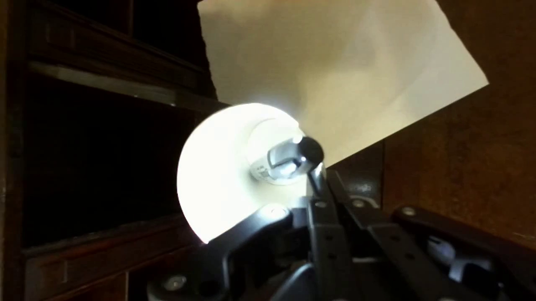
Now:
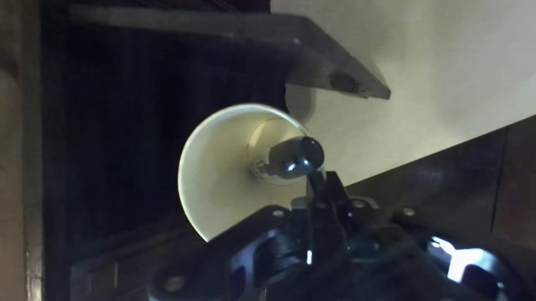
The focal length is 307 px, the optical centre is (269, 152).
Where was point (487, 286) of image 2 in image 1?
on the gripper
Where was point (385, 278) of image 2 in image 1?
on the gripper
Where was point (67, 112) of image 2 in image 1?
[25, 140]
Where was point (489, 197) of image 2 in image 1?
[376, 195]
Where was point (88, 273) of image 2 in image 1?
[41, 268]
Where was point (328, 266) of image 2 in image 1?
on the gripper
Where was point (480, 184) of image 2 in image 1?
[370, 185]
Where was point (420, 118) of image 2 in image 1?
[323, 136]
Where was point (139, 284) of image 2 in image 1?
[87, 281]
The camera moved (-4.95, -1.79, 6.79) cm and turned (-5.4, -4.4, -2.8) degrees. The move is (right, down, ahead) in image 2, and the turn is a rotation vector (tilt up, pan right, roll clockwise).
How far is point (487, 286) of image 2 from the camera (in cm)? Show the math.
Match in image 1: it moves with the camera, so can't triangulate
Depth ~ 9.7 cm
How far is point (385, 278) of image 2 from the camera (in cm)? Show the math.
Match in image 1: it moves with the camera, so can't triangulate
Depth ~ 8.7 cm
